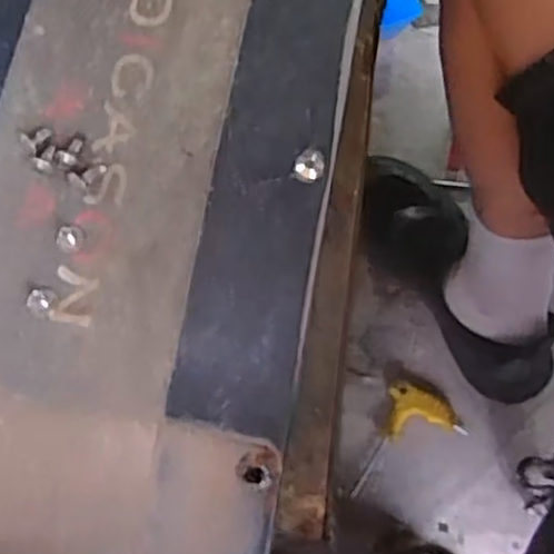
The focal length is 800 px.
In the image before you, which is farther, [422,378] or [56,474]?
[422,378]

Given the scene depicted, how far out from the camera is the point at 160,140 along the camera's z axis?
1.240 feet

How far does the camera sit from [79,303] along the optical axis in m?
0.36

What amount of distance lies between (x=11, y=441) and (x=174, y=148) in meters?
0.15

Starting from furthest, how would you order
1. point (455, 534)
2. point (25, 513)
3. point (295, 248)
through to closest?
point (455, 534)
point (295, 248)
point (25, 513)

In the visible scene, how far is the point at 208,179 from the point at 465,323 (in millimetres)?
434

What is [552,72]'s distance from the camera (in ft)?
1.56

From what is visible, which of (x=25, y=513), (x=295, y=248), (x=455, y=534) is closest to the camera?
(x=25, y=513)

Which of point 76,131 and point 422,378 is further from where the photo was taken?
point 422,378

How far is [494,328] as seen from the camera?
2.406 ft

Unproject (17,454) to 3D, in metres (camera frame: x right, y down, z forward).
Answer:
(-0.109, 0.074, 0.340)

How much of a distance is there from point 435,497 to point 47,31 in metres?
0.59

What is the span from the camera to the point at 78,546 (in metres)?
0.33

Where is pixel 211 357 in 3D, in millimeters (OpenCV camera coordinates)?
(-29, 35, 354)

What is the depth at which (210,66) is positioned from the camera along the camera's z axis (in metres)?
0.39

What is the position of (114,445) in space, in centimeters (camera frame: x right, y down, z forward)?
(-6.8, 7.0, 34.2)

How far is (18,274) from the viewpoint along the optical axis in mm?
358

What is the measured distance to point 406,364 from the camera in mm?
833

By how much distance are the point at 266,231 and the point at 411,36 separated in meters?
0.66

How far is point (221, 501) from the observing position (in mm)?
340

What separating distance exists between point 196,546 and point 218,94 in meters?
0.20

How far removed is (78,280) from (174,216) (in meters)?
0.05

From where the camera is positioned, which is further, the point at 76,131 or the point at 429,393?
the point at 429,393
